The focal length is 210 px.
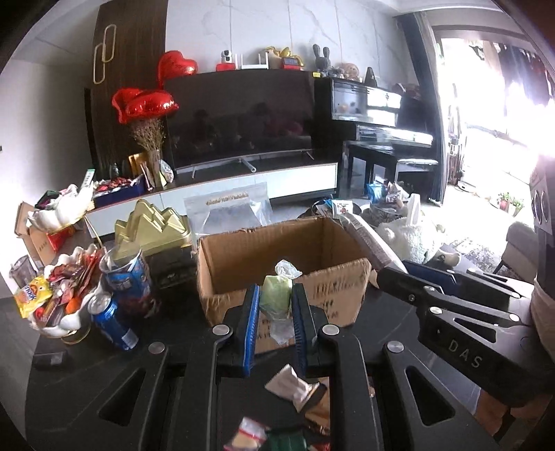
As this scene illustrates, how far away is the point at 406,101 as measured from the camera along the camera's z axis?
5.199 feet

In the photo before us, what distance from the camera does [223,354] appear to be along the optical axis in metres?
0.07

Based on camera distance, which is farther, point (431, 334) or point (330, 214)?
point (330, 214)

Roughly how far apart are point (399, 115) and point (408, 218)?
1947mm

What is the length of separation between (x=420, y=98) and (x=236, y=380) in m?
2.77

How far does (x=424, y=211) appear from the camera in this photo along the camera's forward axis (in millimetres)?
1673

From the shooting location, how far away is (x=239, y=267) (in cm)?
38.7

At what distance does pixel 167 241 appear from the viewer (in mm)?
434

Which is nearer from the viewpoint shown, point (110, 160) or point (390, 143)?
point (110, 160)

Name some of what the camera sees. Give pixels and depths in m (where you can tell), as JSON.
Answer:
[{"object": "clear bag", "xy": [228, 211]}, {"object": "blue snack bag", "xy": [129, 277], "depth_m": 0.306}, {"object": "blue can", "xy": [113, 322], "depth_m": 0.254}, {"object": "open cardboard box", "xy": [242, 253], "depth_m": 0.376}, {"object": "small green snack packet", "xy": [275, 298], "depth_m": 0.121}, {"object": "gold box", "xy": [152, 226], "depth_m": 0.417}]

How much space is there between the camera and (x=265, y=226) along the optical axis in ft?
1.20

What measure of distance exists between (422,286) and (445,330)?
49mm

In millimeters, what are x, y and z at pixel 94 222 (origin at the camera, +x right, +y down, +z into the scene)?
(-1249, -93, 1079)

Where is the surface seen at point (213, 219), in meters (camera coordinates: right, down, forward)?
(-0.146, -0.040, 0.488)

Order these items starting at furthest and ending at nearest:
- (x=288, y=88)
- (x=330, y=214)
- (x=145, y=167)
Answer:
(x=288, y=88), (x=145, y=167), (x=330, y=214)

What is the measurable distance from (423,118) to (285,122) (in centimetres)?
164.7

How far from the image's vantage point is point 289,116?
1521 mm

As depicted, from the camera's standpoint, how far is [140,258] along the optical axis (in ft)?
1.08
